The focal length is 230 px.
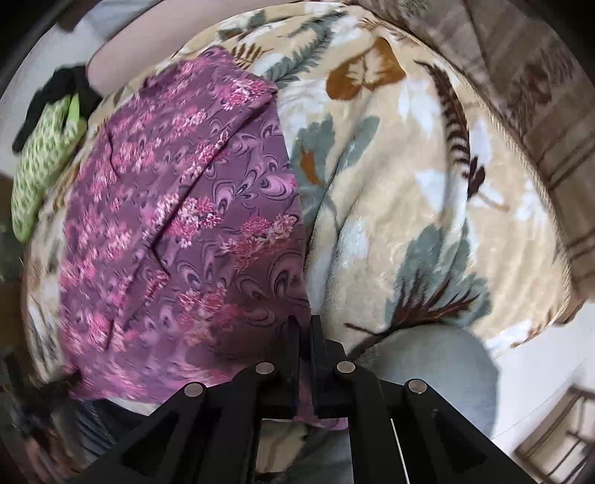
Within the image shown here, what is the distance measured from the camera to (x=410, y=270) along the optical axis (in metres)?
0.159

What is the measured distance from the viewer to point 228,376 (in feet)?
0.565

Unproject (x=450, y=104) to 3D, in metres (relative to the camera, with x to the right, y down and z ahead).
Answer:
(0.167, -0.177, 0.165)

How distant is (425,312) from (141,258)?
10.58 inches

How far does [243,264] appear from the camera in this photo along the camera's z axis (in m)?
0.180

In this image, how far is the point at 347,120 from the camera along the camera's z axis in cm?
19.1

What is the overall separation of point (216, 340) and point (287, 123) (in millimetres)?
220

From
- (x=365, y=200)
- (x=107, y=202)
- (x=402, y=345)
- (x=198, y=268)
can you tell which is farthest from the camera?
(x=107, y=202)

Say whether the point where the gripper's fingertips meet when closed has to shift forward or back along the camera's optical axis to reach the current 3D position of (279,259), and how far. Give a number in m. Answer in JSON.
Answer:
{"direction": "forward", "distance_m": 0.044}

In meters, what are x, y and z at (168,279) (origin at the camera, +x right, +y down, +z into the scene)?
(-0.129, 0.015, 0.201)

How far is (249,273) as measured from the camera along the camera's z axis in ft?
0.584

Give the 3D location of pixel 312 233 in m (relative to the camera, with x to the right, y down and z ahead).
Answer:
(0.010, -0.023, 0.170)

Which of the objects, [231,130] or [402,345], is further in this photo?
[231,130]

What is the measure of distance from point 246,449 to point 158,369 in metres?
0.200

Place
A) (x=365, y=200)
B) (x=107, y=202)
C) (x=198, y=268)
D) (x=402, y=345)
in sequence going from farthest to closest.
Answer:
(x=107, y=202) > (x=198, y=268) > (x=365, y=200) > (x=402, y=345)

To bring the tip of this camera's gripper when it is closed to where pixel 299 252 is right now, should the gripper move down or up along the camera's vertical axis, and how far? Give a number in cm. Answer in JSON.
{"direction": "up", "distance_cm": 4.5}

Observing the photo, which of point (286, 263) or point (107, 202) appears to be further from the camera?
point (107, 202)

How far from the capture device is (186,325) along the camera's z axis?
0.185 meters

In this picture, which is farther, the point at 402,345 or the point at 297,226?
the point at 297,226

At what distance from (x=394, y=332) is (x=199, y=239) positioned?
186 millimetres

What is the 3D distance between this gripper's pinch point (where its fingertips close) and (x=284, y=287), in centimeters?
4.6

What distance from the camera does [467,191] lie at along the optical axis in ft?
0.477

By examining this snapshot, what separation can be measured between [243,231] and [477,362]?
20.9cm

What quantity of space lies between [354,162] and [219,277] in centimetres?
14.6

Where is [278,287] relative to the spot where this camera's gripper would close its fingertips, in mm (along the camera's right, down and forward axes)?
(-17, -19, 42)

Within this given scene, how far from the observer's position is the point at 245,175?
0.188 metres

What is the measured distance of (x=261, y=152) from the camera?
19.2 cm
